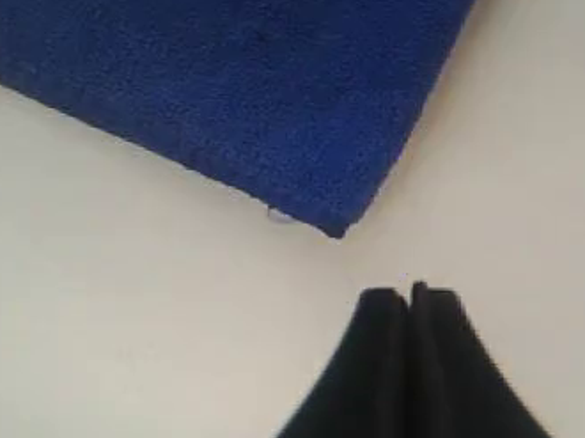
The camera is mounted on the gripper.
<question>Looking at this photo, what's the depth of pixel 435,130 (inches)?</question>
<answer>8.6 in</answer>
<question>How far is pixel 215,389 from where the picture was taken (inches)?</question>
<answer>9.3 in</answer>
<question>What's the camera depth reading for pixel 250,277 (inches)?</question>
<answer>9.0 in</answer>
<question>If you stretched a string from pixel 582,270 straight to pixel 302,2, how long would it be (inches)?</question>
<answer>4.0 in</answer>
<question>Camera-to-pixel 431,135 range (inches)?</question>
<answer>8.6 in</answer>
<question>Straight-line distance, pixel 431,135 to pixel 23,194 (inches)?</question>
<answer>4.0 in</answer>
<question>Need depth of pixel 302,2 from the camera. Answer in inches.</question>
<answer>7.9 in</answer>
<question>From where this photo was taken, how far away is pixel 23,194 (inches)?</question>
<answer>8.9 in</answer>
